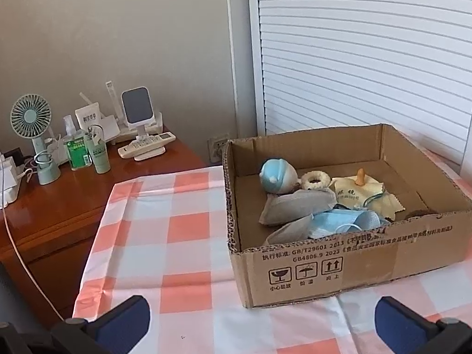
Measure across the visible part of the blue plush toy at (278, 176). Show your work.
Physical size ≈ 4.8 cm
Edge pixels: (259, 176), (297, 176)
Apparent size = 297 - 259 = 38 px
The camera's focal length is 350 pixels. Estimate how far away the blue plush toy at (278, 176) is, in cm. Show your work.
Distance from the camera = focal length * physical size / apparent size = 350 * 4.8 / 38 = 44.2 cm
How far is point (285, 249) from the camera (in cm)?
29.0
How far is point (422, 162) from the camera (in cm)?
41.2
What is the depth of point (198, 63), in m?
0.972
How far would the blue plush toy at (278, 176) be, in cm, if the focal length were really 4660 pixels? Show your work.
Distance from the camera = focal length * physical size / apparent size = 4660 * 4.8 / 38 = 588.6 cm
